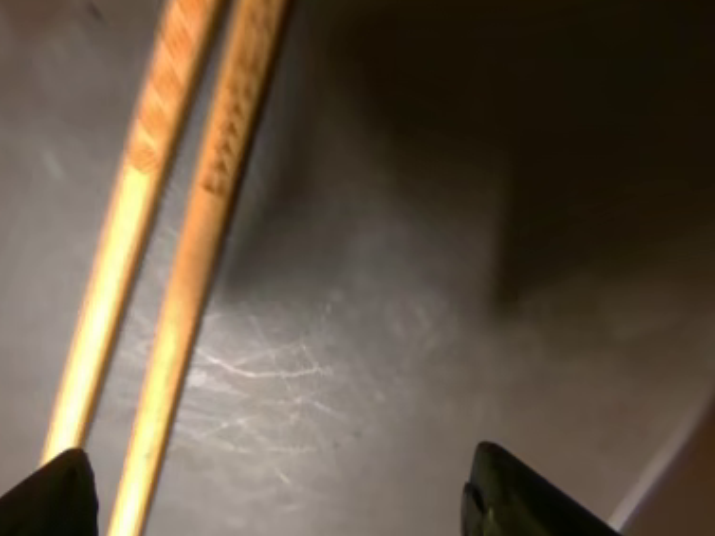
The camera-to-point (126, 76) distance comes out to 11.2 cm.
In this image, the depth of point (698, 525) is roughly 14.0 cm.
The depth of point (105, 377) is 13.2 cm.
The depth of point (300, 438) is 13.6 cm.
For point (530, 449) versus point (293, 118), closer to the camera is point (293, 118).
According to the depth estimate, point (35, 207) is 12.0 cm from the camera.
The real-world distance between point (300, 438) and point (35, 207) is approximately 7.6 cm.
